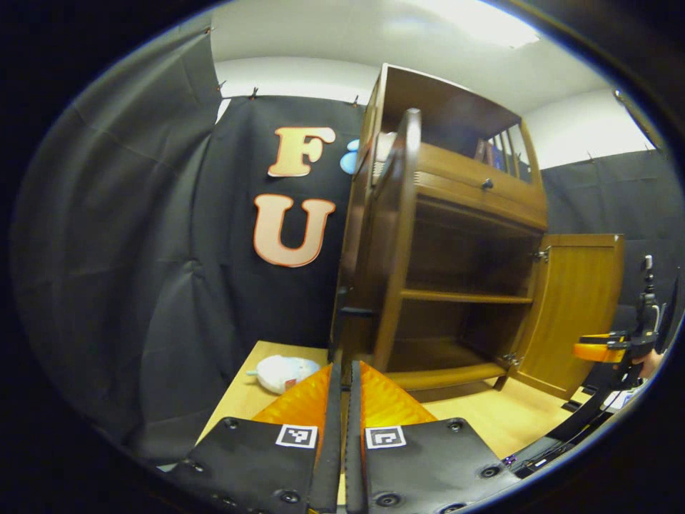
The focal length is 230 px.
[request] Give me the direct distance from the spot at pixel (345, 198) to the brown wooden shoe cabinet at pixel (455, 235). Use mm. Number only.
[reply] 489
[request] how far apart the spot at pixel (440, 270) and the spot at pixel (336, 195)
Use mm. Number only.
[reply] 553
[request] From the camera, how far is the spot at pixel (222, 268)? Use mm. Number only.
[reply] 921
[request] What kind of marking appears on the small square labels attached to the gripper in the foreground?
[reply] The labels bear black-and-white square patterns resembling fiducial markers.
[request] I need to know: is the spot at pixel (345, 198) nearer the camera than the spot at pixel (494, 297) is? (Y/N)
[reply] N
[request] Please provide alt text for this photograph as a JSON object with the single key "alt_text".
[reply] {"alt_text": "Fisheye view over a black and orange gripper facing a brown cabinet with open doors, beside a dark curtain displaying the letters F and U."}
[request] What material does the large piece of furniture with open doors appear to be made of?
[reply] It appears to be made of wood.
